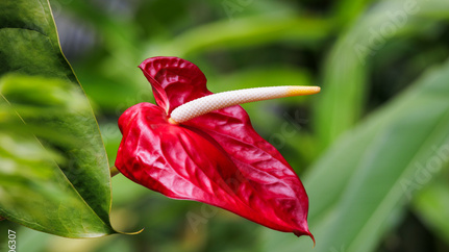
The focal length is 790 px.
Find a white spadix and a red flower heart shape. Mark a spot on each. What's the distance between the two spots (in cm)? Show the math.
White spadix: pixel (235, 100), depth ≈ 35.2 cm
Red flower heart shape: pixel (209, 149), depth ≈ 35.3 cm
Gap in the image plane ≈ 2.5 cm
Depth gap = 35.3 - 35.2 = 0.1 cm
Straight-line distance = √(gap in the image plane² + depth gap²) = √(2.5² + 0.1²) = 2.5 cm
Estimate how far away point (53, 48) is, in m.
0.307
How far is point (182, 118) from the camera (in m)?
0.356
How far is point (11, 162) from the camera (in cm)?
31.6
